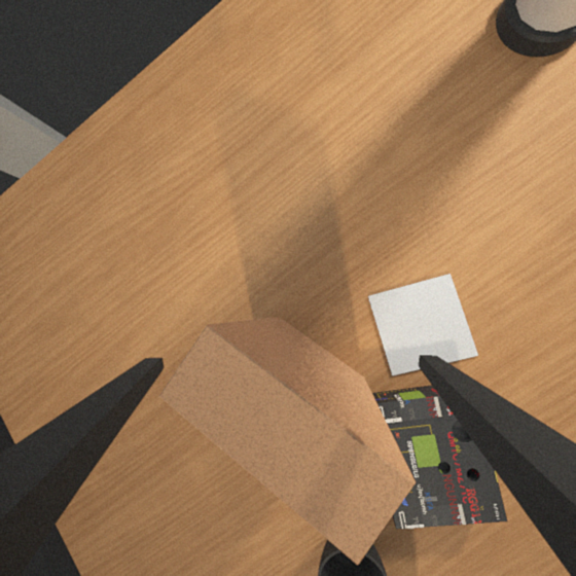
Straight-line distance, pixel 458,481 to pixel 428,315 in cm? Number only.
15.2
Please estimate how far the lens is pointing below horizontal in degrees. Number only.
80
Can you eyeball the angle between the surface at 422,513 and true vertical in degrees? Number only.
90
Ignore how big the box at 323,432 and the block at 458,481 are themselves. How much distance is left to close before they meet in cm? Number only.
1.2
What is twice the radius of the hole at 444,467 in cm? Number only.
1.1
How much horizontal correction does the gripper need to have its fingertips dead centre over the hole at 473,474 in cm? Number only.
18.8
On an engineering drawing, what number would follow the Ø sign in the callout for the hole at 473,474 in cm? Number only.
1.1
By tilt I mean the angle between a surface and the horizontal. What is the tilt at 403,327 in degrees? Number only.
0
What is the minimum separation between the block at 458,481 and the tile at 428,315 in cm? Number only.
1.6
